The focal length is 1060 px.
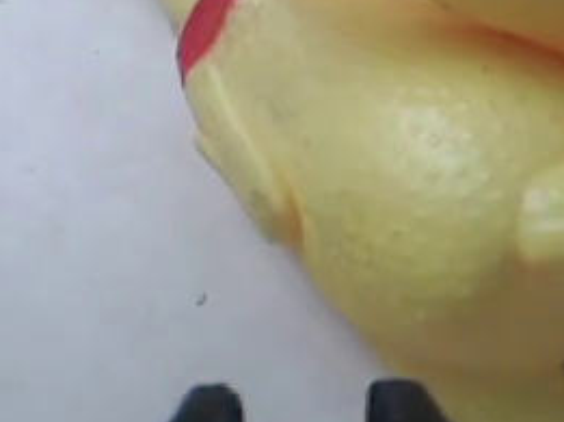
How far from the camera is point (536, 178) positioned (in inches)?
8.54

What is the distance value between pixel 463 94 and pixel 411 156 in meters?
0.018

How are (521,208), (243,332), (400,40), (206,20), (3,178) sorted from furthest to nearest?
(3,178) → (243,332) → (206,20) → (400,40) → (521,208)

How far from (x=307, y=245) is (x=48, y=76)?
12.5 centimetres

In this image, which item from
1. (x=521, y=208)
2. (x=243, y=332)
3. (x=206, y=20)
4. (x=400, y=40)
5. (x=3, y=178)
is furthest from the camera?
(x=3, y=178)

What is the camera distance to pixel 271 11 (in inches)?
10.31

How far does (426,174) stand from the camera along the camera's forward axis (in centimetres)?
22.5

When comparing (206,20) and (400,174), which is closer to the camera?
(400,174)

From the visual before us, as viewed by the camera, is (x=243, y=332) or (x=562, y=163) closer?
(x=562, y=163)

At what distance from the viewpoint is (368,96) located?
0.239 metres

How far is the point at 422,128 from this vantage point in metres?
0.228

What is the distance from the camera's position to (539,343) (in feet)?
0.758

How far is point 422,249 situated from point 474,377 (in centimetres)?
4.8

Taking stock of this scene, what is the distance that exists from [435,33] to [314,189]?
4.5 cm

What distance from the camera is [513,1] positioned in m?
0.219

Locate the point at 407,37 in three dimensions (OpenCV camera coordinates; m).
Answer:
(0.029, -0.040, 0.241)

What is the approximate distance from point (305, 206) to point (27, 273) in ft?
0.353

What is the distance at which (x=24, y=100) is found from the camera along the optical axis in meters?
0.335

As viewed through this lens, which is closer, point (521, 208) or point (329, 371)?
point (521, 208)

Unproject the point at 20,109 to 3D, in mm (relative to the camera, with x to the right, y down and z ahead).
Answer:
(-82, -32, 334)

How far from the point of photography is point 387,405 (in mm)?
109

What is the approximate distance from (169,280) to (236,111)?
2.62 inches

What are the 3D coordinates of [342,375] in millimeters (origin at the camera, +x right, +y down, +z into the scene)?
(16, 44, 289)
